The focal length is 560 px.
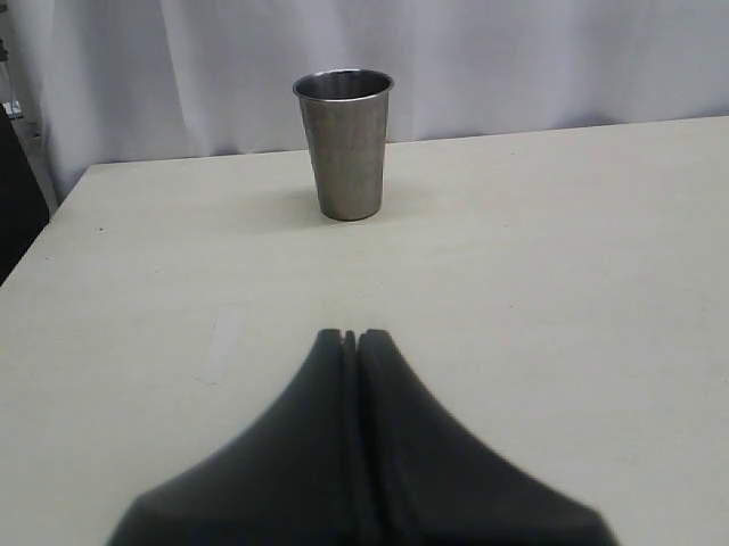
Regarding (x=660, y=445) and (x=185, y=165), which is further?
(x=185, y=165)

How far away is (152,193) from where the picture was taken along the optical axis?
593 mm

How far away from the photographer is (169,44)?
594 mm

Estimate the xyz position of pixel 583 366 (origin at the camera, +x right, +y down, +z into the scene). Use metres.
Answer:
(0.140, 0.075, 0.357)

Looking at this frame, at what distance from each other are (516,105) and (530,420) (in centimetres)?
44.9

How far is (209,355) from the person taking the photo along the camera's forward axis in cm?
38.0

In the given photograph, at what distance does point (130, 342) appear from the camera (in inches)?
15.56

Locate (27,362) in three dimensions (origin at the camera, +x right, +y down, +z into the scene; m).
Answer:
(-0.227, 0.078, 0.385)

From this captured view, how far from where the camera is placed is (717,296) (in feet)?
1.343

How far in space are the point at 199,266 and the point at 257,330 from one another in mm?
106

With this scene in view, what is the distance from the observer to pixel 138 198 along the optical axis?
0.585m

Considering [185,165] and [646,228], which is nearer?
[646,228]

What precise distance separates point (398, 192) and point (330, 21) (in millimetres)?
198

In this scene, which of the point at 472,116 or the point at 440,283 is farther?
the point at 472,116

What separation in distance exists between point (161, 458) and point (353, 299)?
0.171 metres

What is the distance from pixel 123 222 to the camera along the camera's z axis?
54.4 cm

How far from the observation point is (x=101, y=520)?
284mm

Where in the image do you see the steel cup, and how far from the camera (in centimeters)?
(344, 143), 47.5 centimeters
